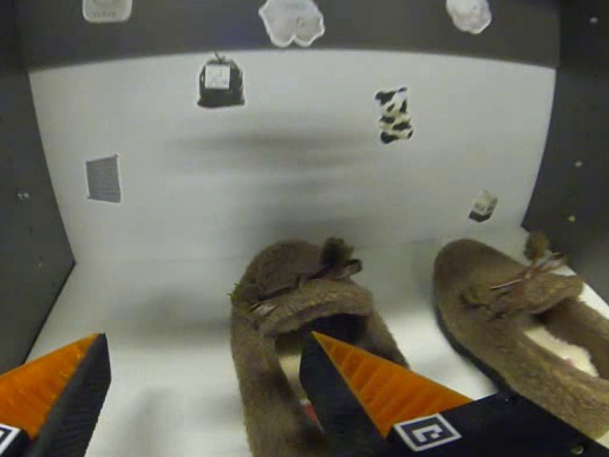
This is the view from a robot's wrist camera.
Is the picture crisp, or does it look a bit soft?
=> A bit soft and grainy.
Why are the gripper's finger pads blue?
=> They're not blue; they're orange.
Compare the depth of point (85, 144) and the cabinet floor at pixel (168, 415). Which is farther? Answer in JSON.
=> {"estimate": "point (85, 144)"}
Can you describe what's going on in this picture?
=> Two fuzzy brown slippers with bows and pom-poms sit on a white surface inside a box-like space with dark sides. Small stickers or cutouts are scattered across the pale back wall and the dark strip above it. Orange and black gripper fingers reach in from the bottom of the view.
